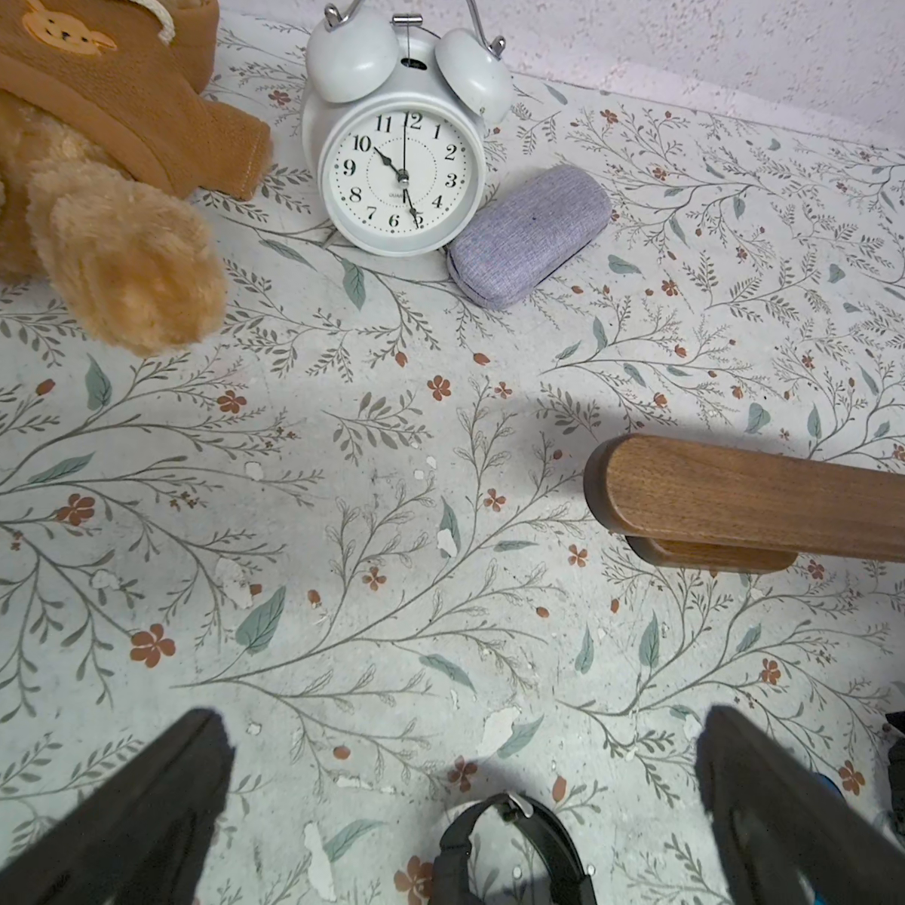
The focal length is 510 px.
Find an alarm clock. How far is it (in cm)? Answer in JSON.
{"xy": [406, 92], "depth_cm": 25.5}
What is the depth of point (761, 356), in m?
0.418
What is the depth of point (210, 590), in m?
0.253
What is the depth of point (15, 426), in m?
0.255
